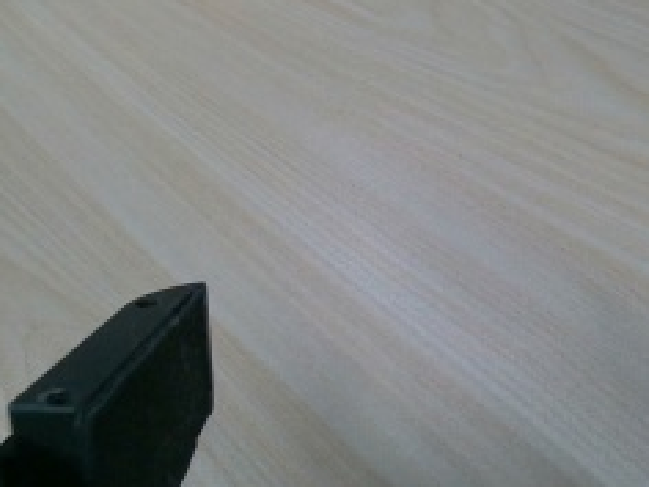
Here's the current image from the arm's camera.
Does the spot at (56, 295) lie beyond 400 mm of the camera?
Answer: No.
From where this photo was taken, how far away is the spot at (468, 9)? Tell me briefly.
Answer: The distance between the lens and the spot at (468, 9) is 221 mm.
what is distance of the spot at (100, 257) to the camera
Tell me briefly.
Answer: The camera is separated from the spot at (100, 257) by 183 mm.
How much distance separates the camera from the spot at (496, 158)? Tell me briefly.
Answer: From the viewpoint of this photo, the spot at (496, 158) is 176 mm away.
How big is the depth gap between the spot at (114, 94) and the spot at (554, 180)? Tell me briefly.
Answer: The spot at (114, 94) is farther from the camera than the spot at (554, 180) by 62 mm.
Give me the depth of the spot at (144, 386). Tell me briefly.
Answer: The spot at (144, 386) appears at a camera distance of 76 mm.
